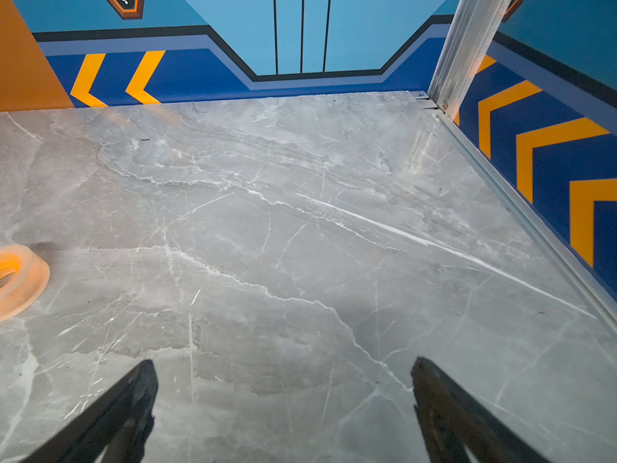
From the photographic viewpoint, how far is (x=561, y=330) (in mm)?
192

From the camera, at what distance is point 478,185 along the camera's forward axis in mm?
279

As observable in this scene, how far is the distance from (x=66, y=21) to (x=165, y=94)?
132 mm

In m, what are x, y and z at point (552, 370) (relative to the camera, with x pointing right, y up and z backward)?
(0.148, -0.079, -0.176)

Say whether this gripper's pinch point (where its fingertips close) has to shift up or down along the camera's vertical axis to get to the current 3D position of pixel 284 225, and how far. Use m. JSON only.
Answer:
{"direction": "up", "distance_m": 0.053}

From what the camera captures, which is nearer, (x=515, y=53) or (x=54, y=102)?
(x=515, y=53)

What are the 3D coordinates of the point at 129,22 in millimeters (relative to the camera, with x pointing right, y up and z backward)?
(-235, 257, -313)

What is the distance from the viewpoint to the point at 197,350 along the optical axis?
164 mm

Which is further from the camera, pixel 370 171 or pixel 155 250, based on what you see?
pixel 370 171

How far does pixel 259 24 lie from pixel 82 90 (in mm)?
283

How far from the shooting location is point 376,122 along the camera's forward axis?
0.35 m

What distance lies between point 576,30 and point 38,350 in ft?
1.71

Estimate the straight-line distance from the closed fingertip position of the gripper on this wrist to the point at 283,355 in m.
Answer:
0.08

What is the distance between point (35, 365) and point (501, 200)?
15.34 inches

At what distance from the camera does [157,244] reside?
0.21 metres

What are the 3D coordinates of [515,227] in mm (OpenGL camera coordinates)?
(180, 4, -246)

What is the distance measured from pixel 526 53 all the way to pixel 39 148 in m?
0.59

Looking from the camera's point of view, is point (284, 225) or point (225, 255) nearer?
point (225, 255)

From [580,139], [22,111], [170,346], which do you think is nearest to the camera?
[170,346]

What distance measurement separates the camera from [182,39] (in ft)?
1.11

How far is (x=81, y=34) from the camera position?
0.31 metres

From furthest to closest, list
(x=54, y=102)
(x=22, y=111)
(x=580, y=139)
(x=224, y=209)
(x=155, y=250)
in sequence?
(x=54, y=102), (x=22, y=111), (x=580, y=139), (x=224, y=209), (x=155, y=250)

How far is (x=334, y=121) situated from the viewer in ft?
1.13

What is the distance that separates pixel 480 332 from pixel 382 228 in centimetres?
9.6

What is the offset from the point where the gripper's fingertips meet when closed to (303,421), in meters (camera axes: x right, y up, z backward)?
(0.006, -0.051, -0.053)

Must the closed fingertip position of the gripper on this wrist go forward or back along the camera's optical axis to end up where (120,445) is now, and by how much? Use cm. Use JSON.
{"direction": "back", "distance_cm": 1.9}

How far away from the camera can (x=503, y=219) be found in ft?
0.83
